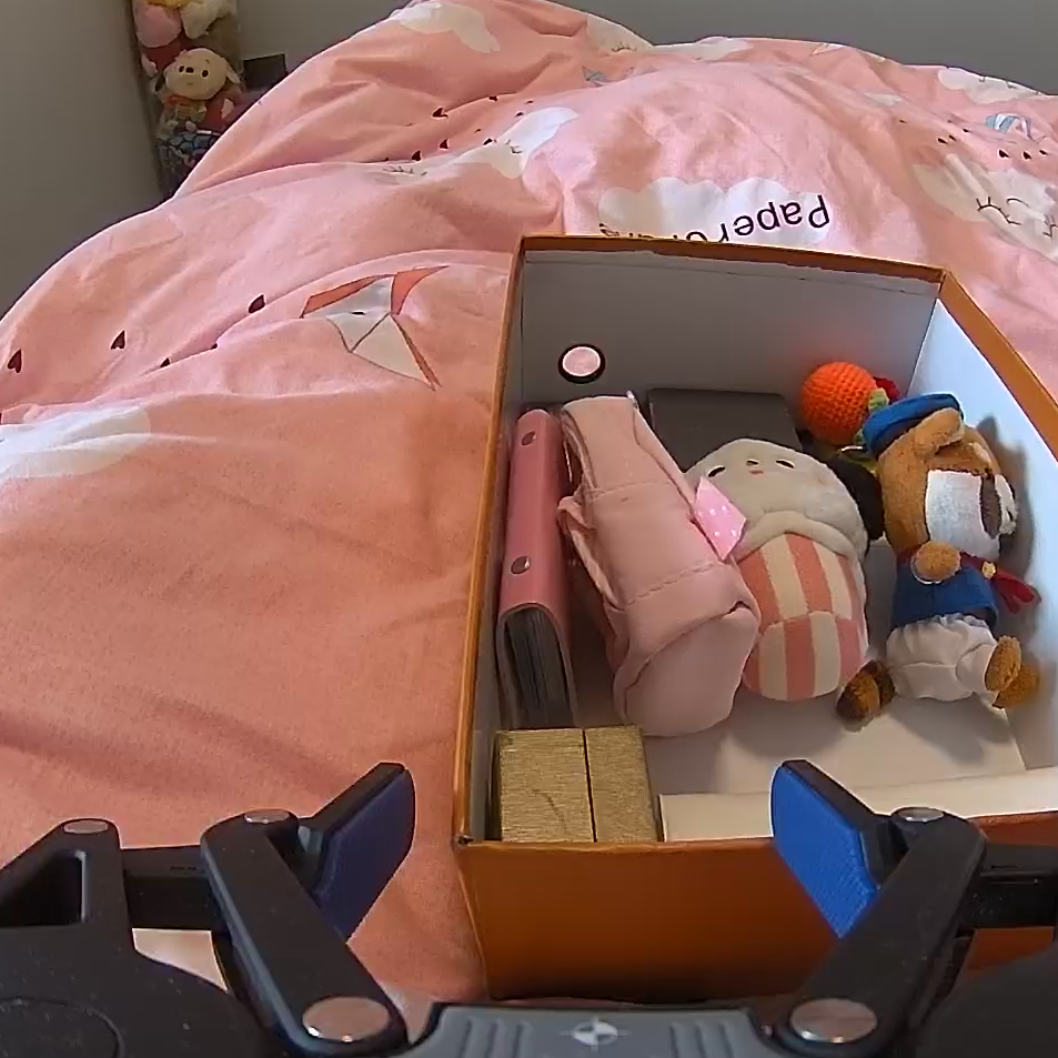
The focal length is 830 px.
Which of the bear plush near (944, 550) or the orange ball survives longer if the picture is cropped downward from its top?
the bear plush
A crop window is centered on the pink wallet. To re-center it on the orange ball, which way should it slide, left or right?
right
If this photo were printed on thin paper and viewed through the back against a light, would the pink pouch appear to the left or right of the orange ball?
right
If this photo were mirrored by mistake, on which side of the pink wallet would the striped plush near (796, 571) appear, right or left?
left
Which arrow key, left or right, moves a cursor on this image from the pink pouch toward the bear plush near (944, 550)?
right
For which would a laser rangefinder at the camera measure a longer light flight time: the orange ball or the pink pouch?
the orange ball
